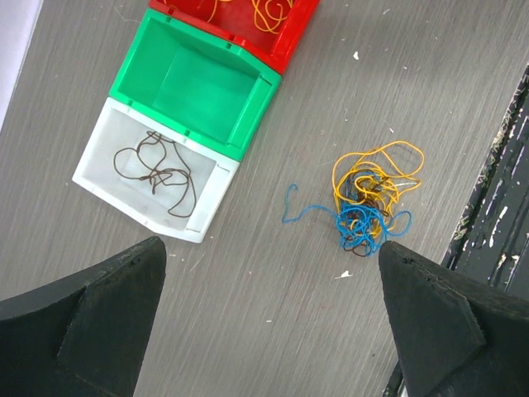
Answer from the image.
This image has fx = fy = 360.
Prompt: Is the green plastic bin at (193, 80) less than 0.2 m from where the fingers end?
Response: Nope

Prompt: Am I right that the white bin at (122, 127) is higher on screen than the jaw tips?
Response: Yep

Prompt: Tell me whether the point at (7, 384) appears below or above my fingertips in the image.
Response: Below

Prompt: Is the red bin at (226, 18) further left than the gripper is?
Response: Yep

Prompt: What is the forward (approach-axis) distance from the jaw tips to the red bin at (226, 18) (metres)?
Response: 0.43 m

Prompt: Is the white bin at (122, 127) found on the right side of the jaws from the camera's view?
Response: Nope

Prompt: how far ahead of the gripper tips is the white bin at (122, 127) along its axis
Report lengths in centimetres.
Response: 30 cm

